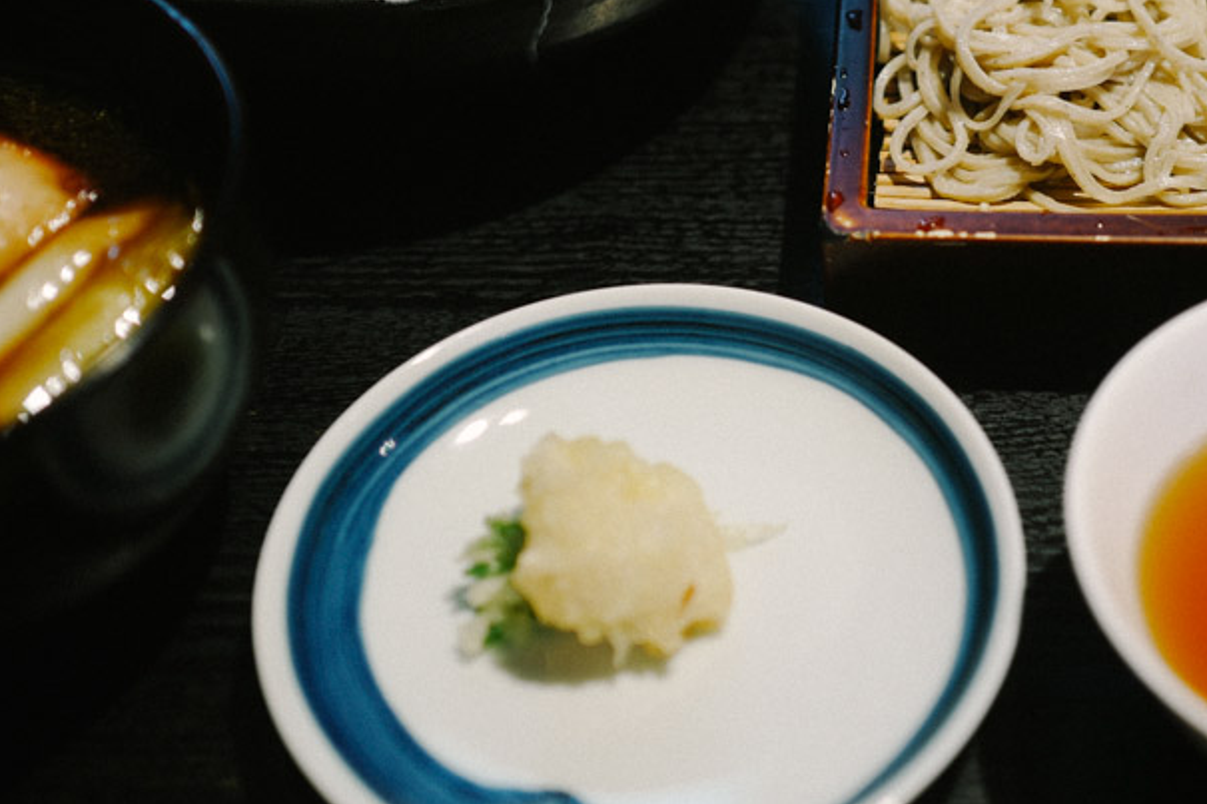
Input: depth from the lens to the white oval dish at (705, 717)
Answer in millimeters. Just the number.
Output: 281
